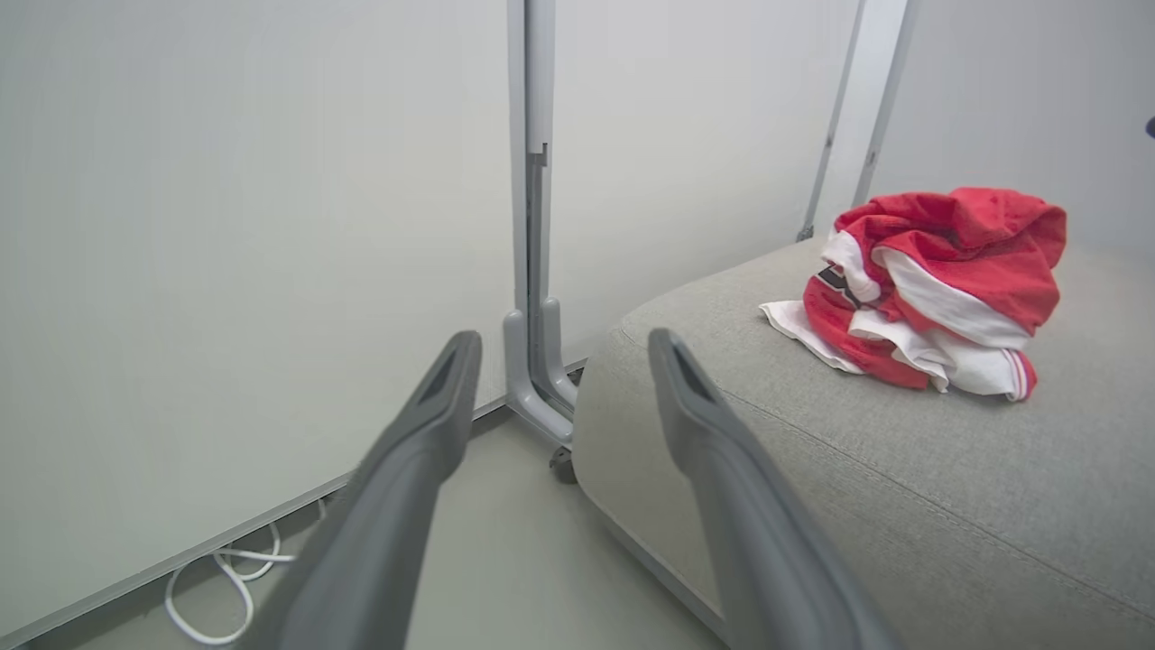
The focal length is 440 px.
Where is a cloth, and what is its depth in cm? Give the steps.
Location: (924, 308)
Edge pixels: (899, 385), (923, 193)
Size in pixels = √((923 - 899)² + (385 - 193)²) = 193 px
True size ≈ 16.4 cm
Distance from the camera = focal length · true size / size in pixels = 440 · 16.4 / 193 = 37.4 cm
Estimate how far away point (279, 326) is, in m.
0.50
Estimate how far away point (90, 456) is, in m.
0.42
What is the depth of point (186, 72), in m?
0.38
